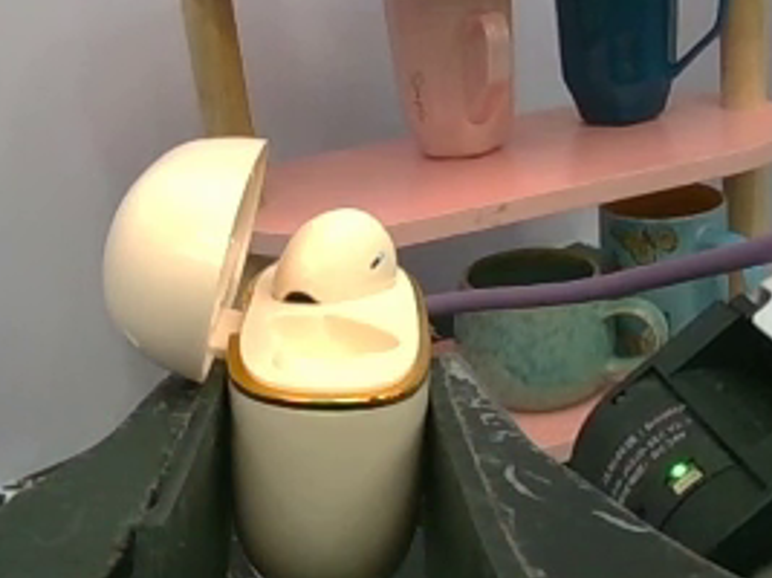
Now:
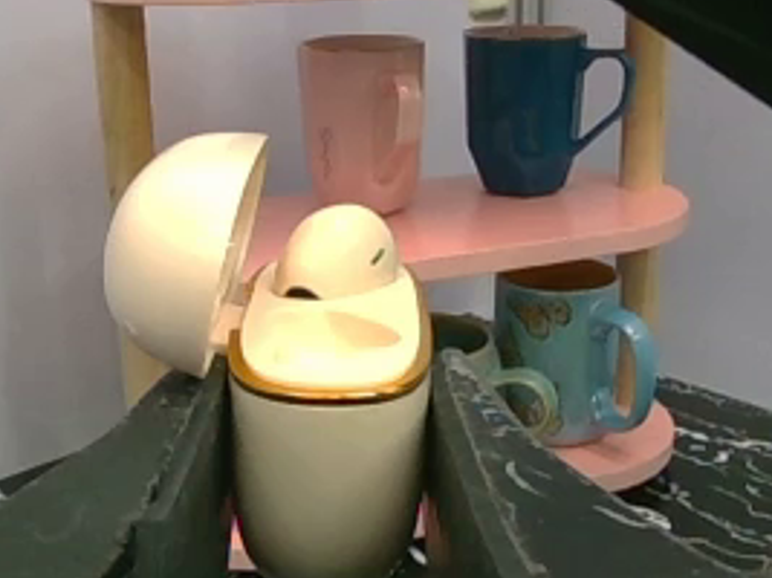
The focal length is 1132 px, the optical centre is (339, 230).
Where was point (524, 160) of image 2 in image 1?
[621, 88]
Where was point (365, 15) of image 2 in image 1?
out of view
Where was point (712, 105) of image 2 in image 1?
out of view
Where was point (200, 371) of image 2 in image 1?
on the gripper
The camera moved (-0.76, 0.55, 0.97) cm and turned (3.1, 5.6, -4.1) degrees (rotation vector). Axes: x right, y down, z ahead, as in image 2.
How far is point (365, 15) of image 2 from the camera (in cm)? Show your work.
Match in image 1: out of view, so can't triangulate
Depth ≈ 96.4 cm
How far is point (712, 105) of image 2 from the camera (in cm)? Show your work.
Match in image 1: out of view, so can't triangulate
Depth ≈ 94.8 cm
